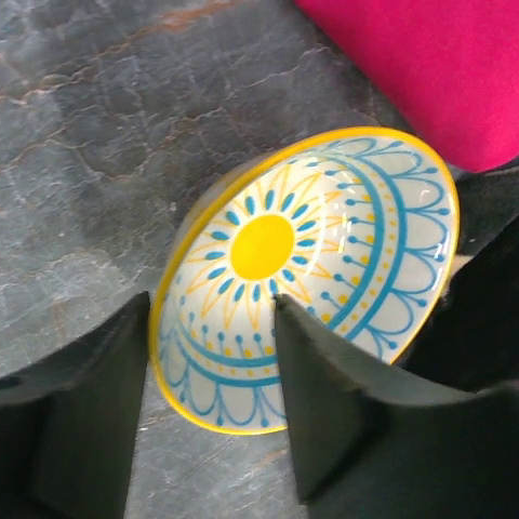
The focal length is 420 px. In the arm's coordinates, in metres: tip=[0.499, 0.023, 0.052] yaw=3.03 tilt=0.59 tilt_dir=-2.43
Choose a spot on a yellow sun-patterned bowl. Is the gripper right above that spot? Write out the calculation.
Yellow sun-patterned bowl: at (338, 222)
Where the gripper would land: (189, 280)
Offset right in the image ~ 0.066 m
Offset up in the image ~ 0.016 m
Image right, in the arm's axes = (cos(yaw), sin(yaw)) = (cos(3.03), sin(3.03)) = (-0.994, 0.111)
Image up, in the arm's axes = (-sin(yaw), cos(yaw)) = (-0.111, -0.994)
Move = offset right * image right + offset up * image up = 0.066 * (-0.994, 0.111) + 0.016 * (-0.111, -0.994) = (-0.067, -0.009) m
Goal = tip + move = (0.499, 0.023) + (-0.067, -0.009) = (0.432, 0.014) m
Length of the move = sqrt((-0.067)**2 + (-0.009)**2) = 0.068 m
Lined up (within 0.02 m)? 0.068 >= 0.02, so no
